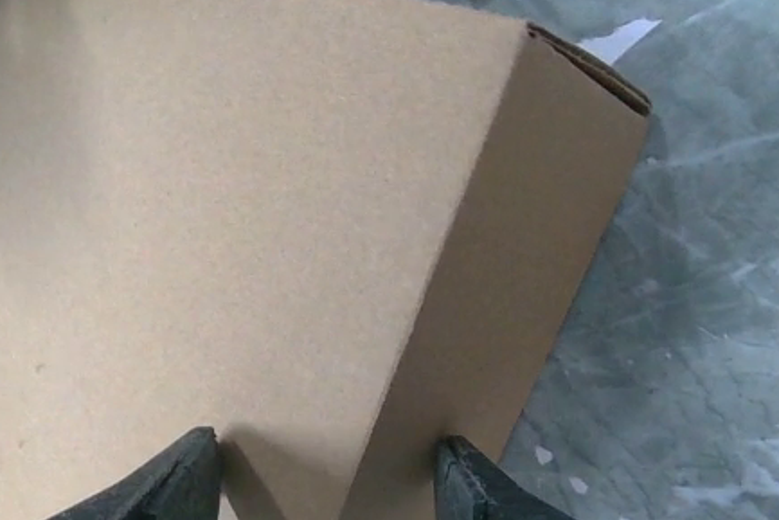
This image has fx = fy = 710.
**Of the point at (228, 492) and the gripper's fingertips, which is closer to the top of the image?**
The gripper's fingertips are nearer the top of the image than the point at (228, 492).

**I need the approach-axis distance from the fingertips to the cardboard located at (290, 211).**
That'd be 2.2 cm.

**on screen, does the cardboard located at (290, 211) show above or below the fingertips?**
In the photo, the cardboard located at (290, 211) is above the fingertips.

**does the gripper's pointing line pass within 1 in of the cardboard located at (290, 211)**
no

